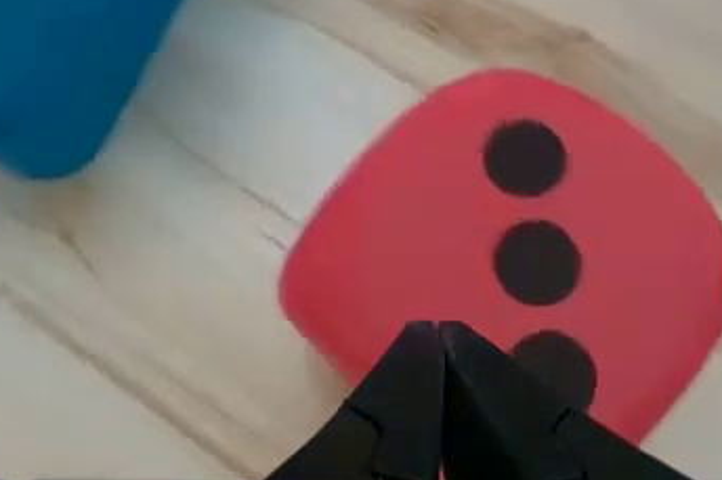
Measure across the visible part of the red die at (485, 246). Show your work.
Actual size ≈ 7.6 cm
Opposite edges: (358, 164), (689, 379)
Size in pixels = √((689 − 358)² + (379 − 164)²) = 395 px
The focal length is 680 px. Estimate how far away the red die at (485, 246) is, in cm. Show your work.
Distance from the camera = focal length × actual size / size in pixels = 680 × 7.6 / 395 = 13.1 cm
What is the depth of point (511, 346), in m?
0.13
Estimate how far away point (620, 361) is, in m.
0.13
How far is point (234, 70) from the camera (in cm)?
23.4
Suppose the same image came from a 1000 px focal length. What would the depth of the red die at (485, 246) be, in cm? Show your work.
Distance from the camera = focal length × actual size / size in pixels = 1000 × 7.6 / 395 = 19.2 cm
